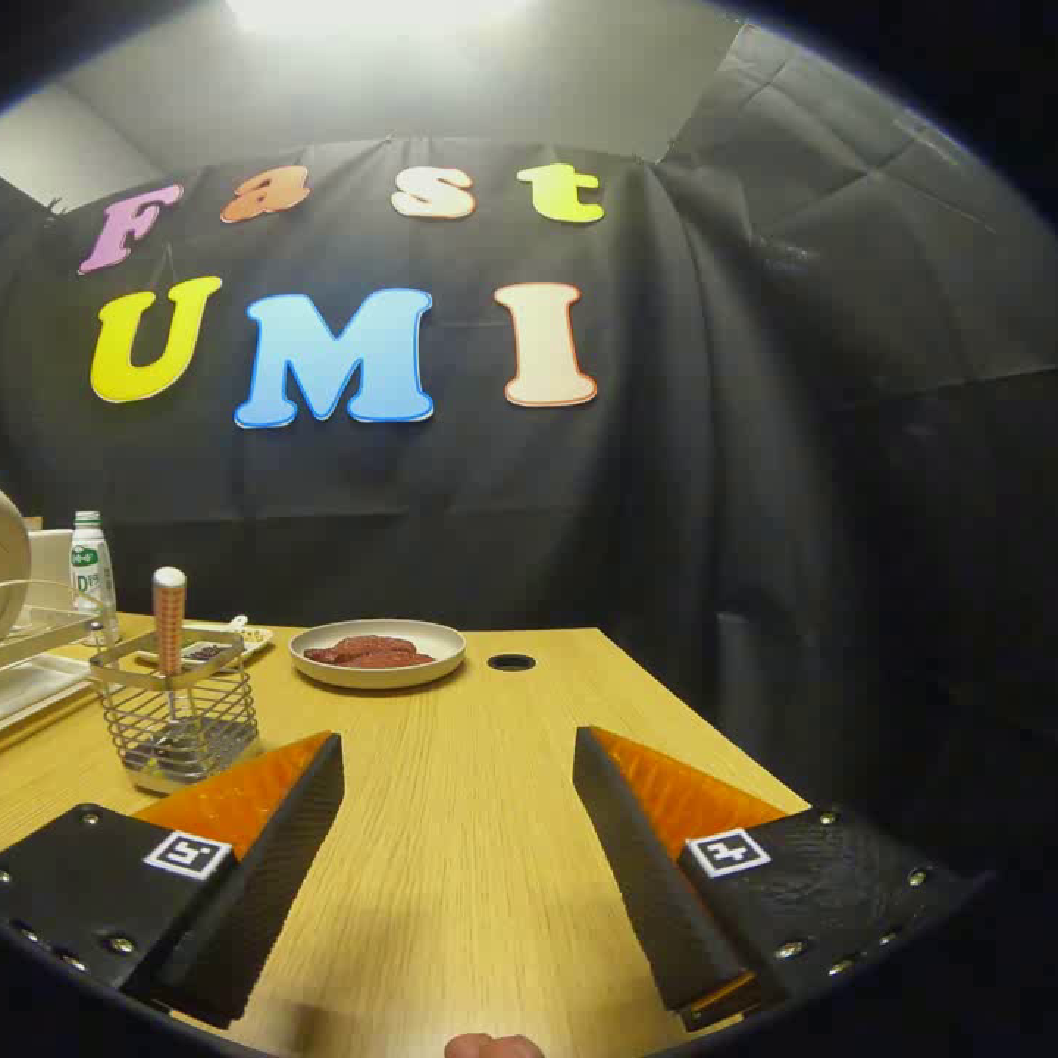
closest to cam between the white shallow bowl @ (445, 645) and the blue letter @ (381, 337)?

white shallow bowl

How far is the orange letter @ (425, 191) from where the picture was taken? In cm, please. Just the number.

76.5

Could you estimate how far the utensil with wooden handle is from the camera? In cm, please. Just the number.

17.1

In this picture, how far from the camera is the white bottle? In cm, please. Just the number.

48.3

